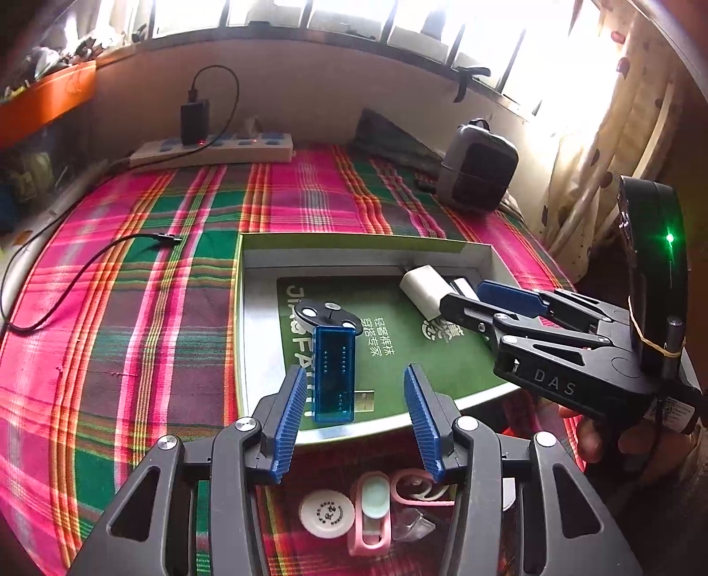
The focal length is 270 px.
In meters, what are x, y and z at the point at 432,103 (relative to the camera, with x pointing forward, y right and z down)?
(0.408, 0.152, -0.380)

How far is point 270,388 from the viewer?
15.2cm

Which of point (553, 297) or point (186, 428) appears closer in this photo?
point (186, 428)

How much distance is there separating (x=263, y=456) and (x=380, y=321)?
14.8cm

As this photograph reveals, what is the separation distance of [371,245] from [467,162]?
229 mm

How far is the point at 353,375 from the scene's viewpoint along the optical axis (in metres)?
0.146

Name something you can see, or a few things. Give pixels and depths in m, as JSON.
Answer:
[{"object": "shallow box", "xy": [248, 337], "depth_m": 0.170}, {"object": "black round disc", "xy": [325, 316], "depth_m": 0.173}, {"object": "plaid cloth", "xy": [133, 266], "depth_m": 0.179}, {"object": "blue USB tester", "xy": [334, 375], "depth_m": 0.143}, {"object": "white round cap", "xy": [328, 514], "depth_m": 0.101}]

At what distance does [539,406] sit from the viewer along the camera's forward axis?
18.7 cm

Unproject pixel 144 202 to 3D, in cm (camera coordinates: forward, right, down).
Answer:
(23.6, -24.7, -11.7)

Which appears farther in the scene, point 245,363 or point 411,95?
point 411,95

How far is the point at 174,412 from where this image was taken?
0.126 metres

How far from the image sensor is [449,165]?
13.37 inches

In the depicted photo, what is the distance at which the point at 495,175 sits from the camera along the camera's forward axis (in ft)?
1.099

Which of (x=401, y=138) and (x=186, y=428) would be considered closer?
(x=186, y=428)

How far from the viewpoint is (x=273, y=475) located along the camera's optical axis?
6.3 cm

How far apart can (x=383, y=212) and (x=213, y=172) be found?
9.23 inches

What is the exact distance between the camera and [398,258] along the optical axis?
0.239 metres

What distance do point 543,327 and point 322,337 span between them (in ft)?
0.387
